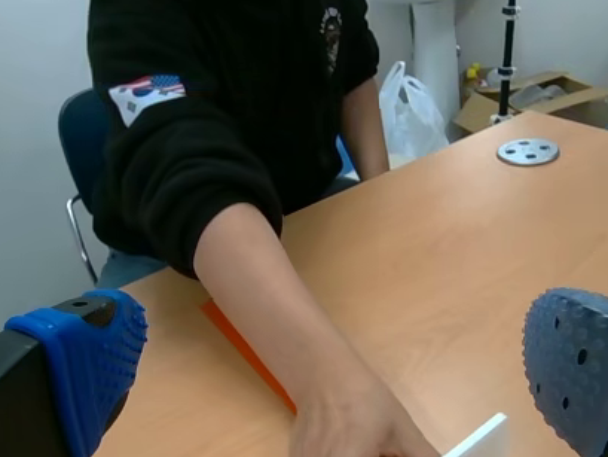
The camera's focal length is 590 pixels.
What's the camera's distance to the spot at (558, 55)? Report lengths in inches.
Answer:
96.1
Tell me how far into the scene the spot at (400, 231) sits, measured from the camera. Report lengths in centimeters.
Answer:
66.5
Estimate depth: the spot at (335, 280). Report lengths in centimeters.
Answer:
60.0
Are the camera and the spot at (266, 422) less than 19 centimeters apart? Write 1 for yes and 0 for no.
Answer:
0
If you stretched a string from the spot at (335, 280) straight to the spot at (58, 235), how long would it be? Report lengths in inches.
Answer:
27.3
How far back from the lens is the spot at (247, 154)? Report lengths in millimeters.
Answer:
557
